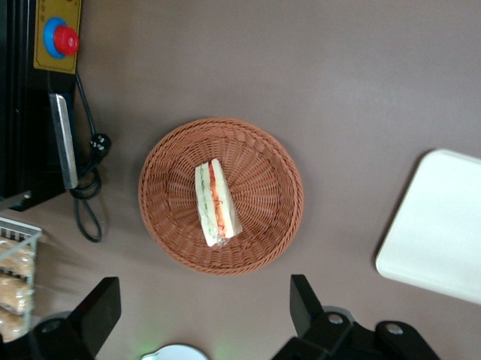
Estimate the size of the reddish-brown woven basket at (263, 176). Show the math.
Physical span ≈ 29.0 cm
Edges: (163, 138), (279, 253)
Apparent span = √((279 - 163)² + (253 - 138)²) = 163 px
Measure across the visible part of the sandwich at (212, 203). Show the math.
Physical span ≈ 6.0 cm
Edges: (198, 208), (231, 197)
Apparent span = √((231 - 198)² + (208 - 197)²) = 35 px
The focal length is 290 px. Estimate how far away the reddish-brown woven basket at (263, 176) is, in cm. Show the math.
Depth = focal length · physical span / apparent span = 290 · 29.0 / 163 = 51.6 cm
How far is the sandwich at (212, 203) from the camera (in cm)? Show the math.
Depth = focal length · physical span / apparent span = 290 · 6.0 / 35 = 49.7 cm
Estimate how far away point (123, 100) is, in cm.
53.7
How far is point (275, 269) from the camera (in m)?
0.605
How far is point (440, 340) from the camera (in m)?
0.618
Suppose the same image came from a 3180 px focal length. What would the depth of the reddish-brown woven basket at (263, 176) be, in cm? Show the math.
Depth = focal length · physical span / apparent span = 3180 · 29.0 / 163 = 565.8 cm
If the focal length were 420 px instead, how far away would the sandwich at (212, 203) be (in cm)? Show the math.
Depth = focal length · physical span / apparent span = 420 · 6.0 / 35 = 72.0 cm
